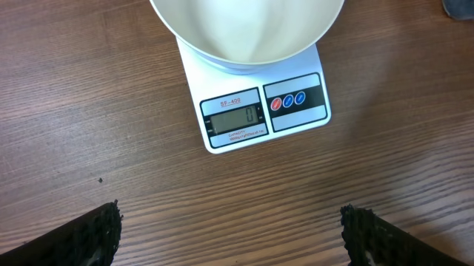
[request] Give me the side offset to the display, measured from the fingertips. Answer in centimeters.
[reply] right 0.4 cm
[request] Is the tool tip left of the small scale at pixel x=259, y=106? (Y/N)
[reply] Y
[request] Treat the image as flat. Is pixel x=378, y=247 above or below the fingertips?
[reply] below
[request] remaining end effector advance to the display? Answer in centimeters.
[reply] about 18.0 cm
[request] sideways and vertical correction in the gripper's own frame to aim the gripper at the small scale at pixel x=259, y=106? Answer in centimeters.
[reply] right 2.5 cm, down 2.0 cm
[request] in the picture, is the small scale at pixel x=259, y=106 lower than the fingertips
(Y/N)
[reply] N
